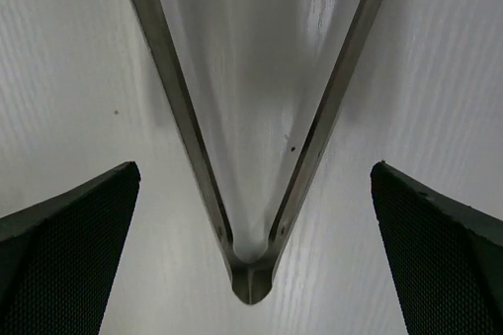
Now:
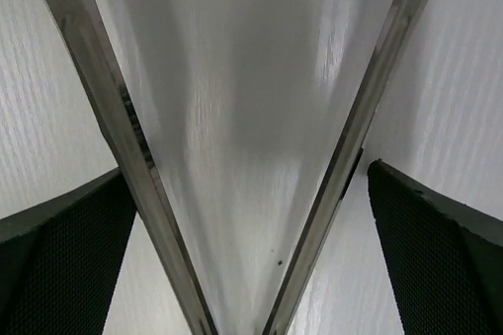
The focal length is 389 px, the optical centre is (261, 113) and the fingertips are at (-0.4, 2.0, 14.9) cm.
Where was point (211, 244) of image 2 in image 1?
[225, 132]
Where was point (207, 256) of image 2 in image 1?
[220, 142]
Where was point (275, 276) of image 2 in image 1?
[286, 161]
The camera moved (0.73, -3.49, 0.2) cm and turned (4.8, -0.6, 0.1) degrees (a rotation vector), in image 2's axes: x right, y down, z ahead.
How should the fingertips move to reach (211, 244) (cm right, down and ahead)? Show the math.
Same point in image 1: (225, 132)
Lens distortion: small
Without the rotation = (225, 132) rotated by (-4.8, 0.6, -0.1) degrees = (229, 165)
Shift in y = 165 - 244 = -79 px
Pixels from centre = 165 - 113 = 52 px
Depth = (focal length × move down - pixels from centre × move ahead) / shift = (389 × (-3.49) - 52 × 0.2) / (-79) = (-1357.61 - 10.4) / (-79) = -1368.01 / (-79) = 17.3 cm
Right of the camera = (x - centre x) × depth / focal length = (211 - 261) × 17.3 / 389 = -2.2 cm
Down from the camera = (y - centre y) × depth / focal length = (244 - 113) × 17.3 / 389 = 5.8 cm
Offset = (right, down, depth) - fingertips = (-2.2, 5.8, 17.3) - (-0.4, 2.0, 14.9) = (-1.8, 3.8, 2.4) cm
If I closed now, would that point be between the fingertips? no
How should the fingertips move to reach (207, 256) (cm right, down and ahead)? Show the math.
Same point in image 1: (220, 142)
Lens distortion: small
Without the rotation = (220, 142) rotated by (-4.8, 0.6, -0.1) degrees = (224, 175)
Shift in y = 175 - 256 = -81 px
Pixels from centre = 175 - 113 = 62 px
Depth = (focal length × move down - pixels from centre × move ahead) / shift = (389 × (-3.49) - 62 × 0.2) / (-81) = (-1357.61 - 12.4) / (-81) = -1370.01 / (-81) = 16.9 cm
Right of the camera = (x - centre x) × depth / focal length = (207 - 261) × 16.9 / 389 = -2.3 cm
Down from the camera = (y - centre y) × depth / focal length = (256 - 113) × 16.9 / 389 = 6.2 cm
Offset = (right, down, depth) - fingertips = (-2.3, 6.2, 16.9) - (-0.4, 2.0, 14.9) = (-1.9, 4.2, 2.0) cm
If I closed now, would that point be between the fingertips? no
